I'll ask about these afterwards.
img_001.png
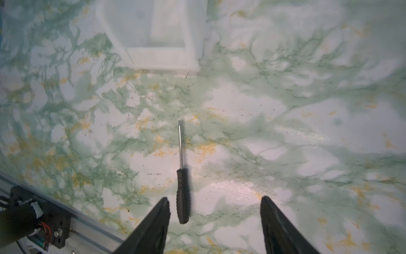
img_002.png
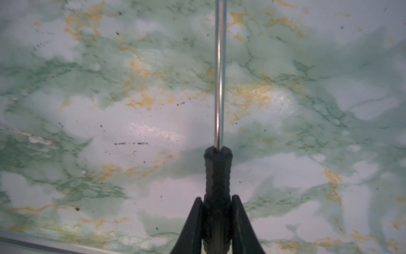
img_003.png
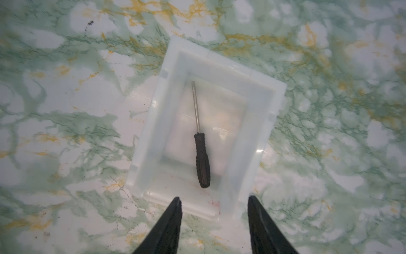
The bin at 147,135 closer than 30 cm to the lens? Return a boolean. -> true
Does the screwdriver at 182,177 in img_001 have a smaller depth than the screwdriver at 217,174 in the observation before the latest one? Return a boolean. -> false
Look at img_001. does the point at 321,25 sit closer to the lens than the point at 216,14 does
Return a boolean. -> true
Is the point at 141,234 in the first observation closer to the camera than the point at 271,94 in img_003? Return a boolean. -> true
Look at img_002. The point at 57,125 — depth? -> about 11.3 cm
